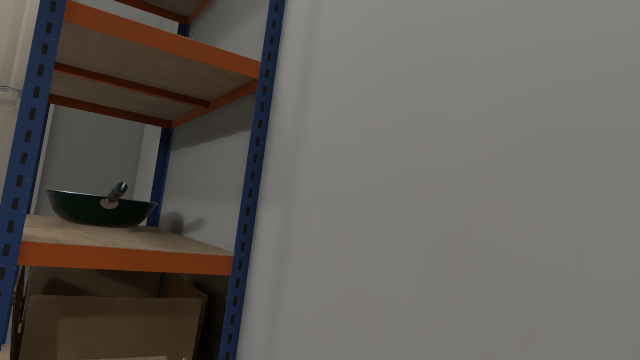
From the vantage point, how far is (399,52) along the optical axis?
646mm

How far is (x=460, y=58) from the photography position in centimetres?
54.5

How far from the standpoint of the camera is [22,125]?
0.75 m

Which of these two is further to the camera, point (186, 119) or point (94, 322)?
point (186, 119)

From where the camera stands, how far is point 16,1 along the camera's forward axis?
2004 mm

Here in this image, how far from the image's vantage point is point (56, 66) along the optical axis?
45.39 inches

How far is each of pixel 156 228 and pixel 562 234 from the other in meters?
1.46

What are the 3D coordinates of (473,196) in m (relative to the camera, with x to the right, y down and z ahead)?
(0.170, 0.018, 0.497)

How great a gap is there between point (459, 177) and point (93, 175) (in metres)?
2.05

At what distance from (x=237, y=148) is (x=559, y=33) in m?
0.82

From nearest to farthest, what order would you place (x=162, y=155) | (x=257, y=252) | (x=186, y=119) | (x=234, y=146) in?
(x=257, y=252) < (x=234, y=146) < (x=186, y=119) < (x=162, y=155)

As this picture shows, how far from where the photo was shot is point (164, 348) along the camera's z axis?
0.92 metres

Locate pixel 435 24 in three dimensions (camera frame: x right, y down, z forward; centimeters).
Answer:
(15.2, -20.5, 59.2)

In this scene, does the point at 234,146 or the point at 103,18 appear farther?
the point at 234,146

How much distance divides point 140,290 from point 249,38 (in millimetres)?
747

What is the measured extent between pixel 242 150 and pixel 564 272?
824 millimetres

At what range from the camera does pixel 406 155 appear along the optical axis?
59.9 centimetres

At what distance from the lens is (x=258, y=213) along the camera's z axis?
3.162 ft

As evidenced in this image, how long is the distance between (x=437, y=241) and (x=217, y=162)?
0.84 metres

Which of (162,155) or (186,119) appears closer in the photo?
(186,119)

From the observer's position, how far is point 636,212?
0.36 meters

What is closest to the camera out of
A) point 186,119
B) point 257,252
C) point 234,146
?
point 257,252

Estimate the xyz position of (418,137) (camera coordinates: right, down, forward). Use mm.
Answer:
(128, -55, 585)
